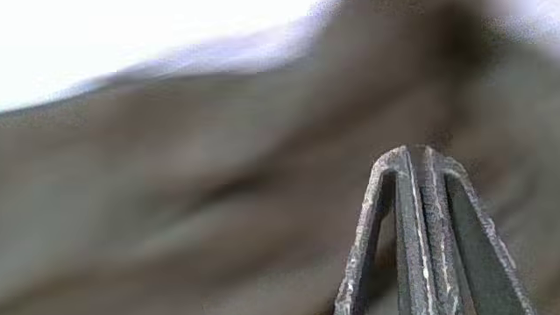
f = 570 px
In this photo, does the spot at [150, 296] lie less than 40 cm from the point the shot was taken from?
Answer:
Yes
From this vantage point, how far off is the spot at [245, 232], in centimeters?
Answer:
25.2
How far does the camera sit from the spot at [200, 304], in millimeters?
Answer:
254
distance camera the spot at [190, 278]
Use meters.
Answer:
0.255
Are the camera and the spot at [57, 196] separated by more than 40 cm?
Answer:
No
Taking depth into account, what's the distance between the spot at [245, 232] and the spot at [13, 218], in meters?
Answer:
0.109
